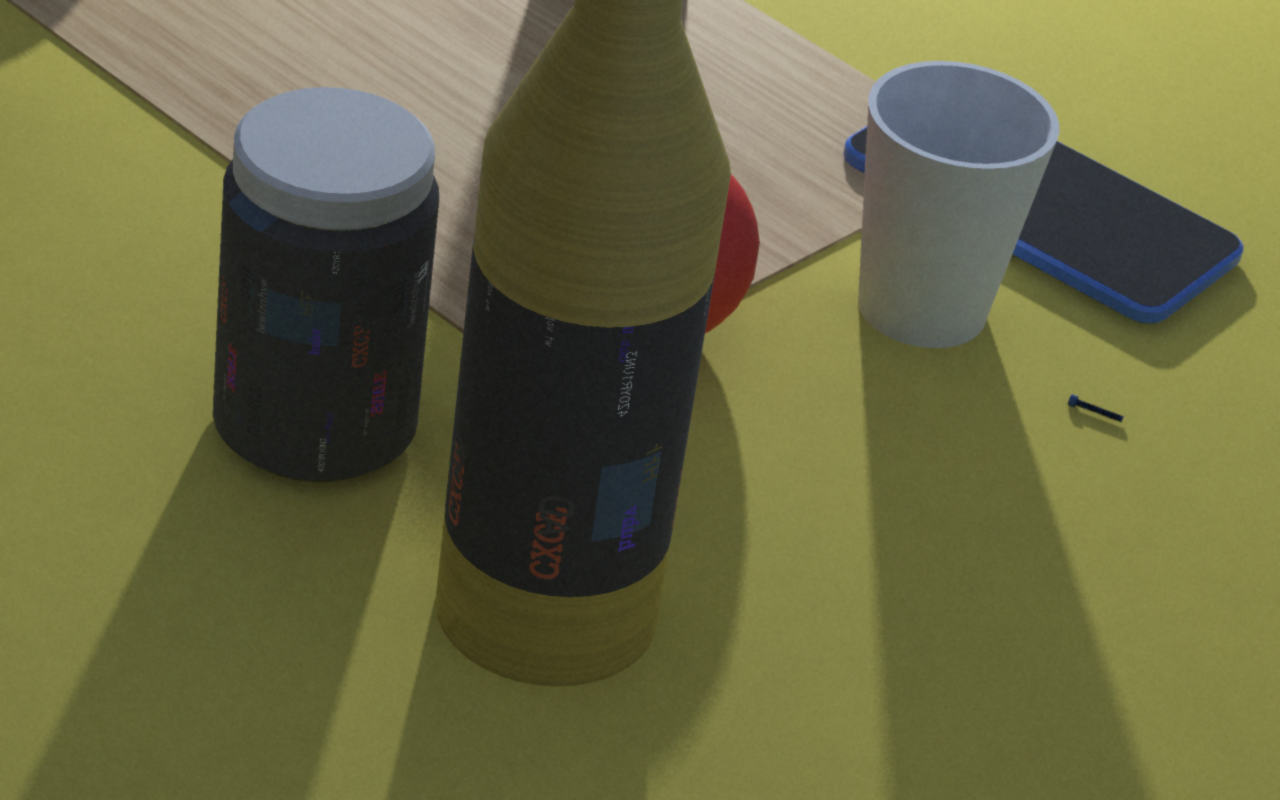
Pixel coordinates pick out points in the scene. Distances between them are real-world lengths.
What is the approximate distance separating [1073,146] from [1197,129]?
62 millimetres

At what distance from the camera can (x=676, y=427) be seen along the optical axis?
1.01 m

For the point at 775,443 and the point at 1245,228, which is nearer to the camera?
the point at 775,443

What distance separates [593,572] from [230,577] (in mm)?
135

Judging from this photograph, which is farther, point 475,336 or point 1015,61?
point 1015,61

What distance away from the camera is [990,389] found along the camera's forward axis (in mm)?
1214

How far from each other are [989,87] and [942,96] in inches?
0.73

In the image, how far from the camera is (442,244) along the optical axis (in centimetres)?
124.2

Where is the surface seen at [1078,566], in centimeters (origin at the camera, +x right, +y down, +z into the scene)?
(15.7, 5.9, 113.8)

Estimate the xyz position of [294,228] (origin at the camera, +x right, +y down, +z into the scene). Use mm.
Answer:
(-115, -57, 1056)

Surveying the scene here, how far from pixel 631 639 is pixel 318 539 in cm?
12.0

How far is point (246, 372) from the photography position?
1.10 meters

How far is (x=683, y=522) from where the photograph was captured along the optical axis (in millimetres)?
1131

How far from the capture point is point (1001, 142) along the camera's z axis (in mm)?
1228

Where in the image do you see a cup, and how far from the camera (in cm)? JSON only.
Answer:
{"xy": [943, 205], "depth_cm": 118.0}

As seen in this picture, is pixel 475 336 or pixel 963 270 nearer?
pixel 475 336

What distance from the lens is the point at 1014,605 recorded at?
1117 mm

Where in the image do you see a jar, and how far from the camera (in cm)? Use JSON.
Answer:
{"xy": [324, 283], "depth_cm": 106.3}

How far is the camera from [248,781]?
1.01m
